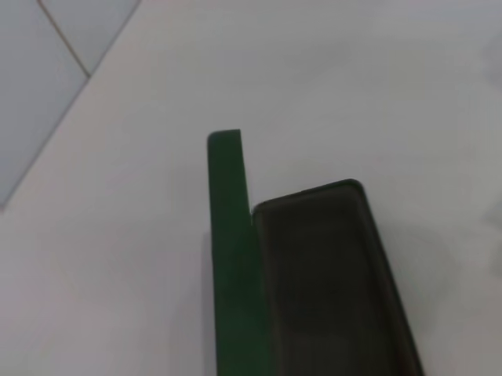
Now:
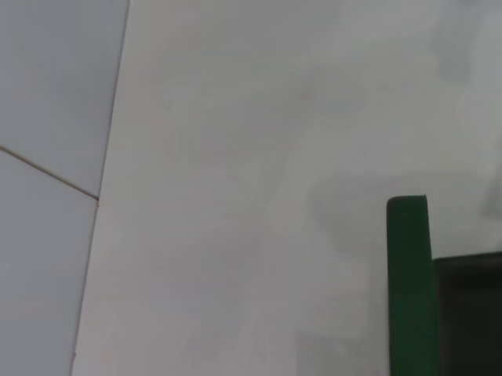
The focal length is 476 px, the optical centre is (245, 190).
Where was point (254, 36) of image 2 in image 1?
out of view
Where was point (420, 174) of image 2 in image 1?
[425, 147]
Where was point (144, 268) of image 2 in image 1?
[113, 151]
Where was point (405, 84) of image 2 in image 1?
[438, 70]
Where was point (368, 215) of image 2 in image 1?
[360, 167]
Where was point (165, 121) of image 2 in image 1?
[189, 32]
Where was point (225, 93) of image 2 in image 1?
[259, 27]
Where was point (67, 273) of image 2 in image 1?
[31, 126]
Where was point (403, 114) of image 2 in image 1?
[427, 94]
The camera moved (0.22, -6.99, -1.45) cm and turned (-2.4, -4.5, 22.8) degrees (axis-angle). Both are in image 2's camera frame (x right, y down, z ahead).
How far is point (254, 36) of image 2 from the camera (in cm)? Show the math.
In image 1: out of view, so can't triangulate
Depth by eye ≈ 42.1 cm
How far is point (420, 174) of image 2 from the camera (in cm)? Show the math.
In image 1: (425, 147)
Lens distortion: small
Without the rotation = (425, 147) rotated by (2.4, 4.5, -22.8) degrees = (433, 49)
Parallax in y = 49 - 174 = -125 px
Pixels from centre = 49 - 190 = -141 px
Depth = (focal length * move down - pixels from centre * move ahead) / parallax = (476 * (-6.99) - (-141) * (-1.45)) / (-125) = (-3327.24 - 204.45) / (-125) = -3531.69 / (-125) = 28.3 cm
